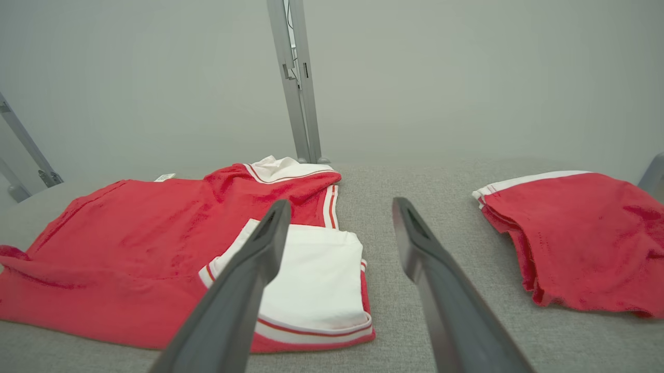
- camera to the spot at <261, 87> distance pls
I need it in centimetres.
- Roughly 67.5 centimetres.
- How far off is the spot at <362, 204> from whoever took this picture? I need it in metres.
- Roughly 0.331 metres.
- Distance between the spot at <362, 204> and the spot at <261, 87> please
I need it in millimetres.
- Roughly 503 millimetres.
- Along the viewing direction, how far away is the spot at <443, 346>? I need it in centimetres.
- Roughly 6.1 centimetres.
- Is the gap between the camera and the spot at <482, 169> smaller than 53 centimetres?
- Yes.
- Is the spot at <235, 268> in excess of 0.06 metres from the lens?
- Yes.
